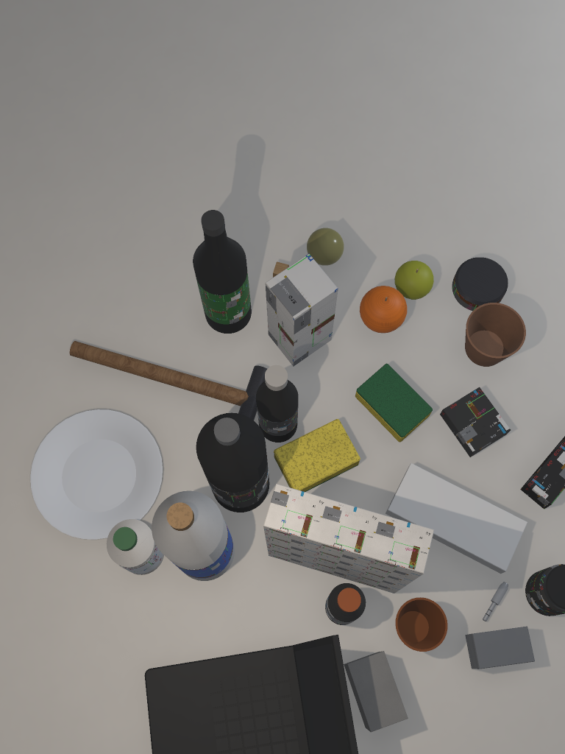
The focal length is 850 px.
**How far are the box at (457, 518) and the sponge at (393, 402) from each other? In meters, please. Number only.**
0.2

**So how far away from us is the box at (457, 518) in this picture? In meters, please. Number only.**
1.2

**Work out how far the sponge at (393, 402) is from the camera's viewpoint. In meters, please. Number only.**
1.3

**Determine whether the bottle at (345, 604) is positioned at a distance of less than 0.6 meters from the camera. (Y/N)**
N

